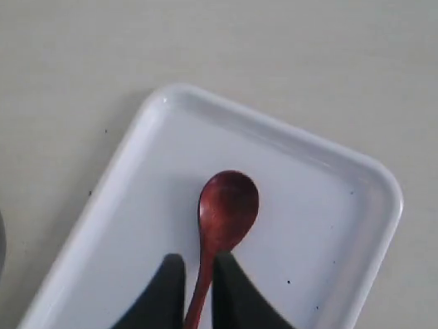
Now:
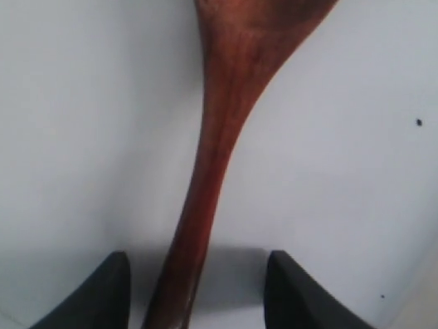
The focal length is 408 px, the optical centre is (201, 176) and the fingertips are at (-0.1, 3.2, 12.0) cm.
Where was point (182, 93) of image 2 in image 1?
[193, 261]
